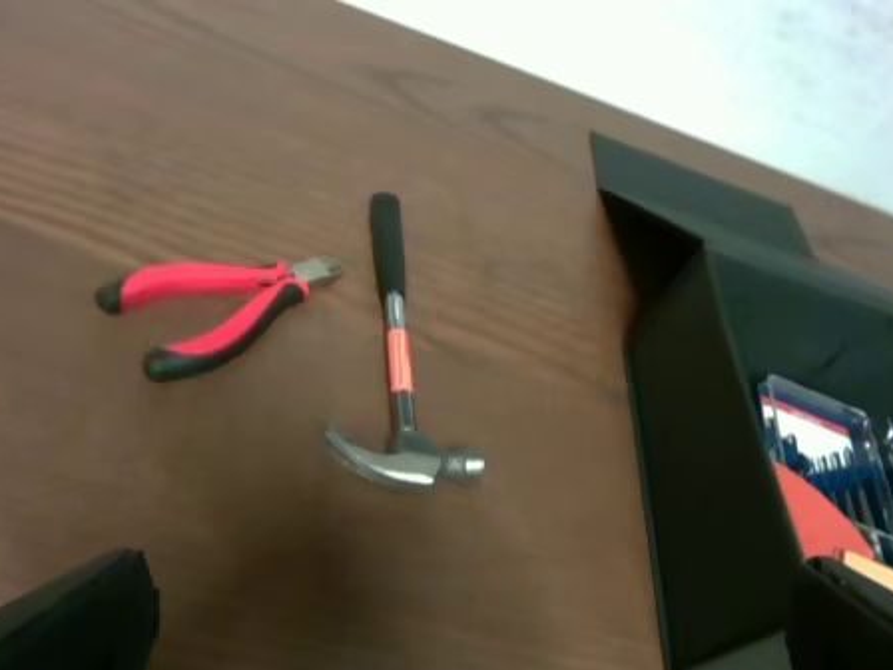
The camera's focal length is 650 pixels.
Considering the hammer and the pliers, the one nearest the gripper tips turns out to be the hammer.
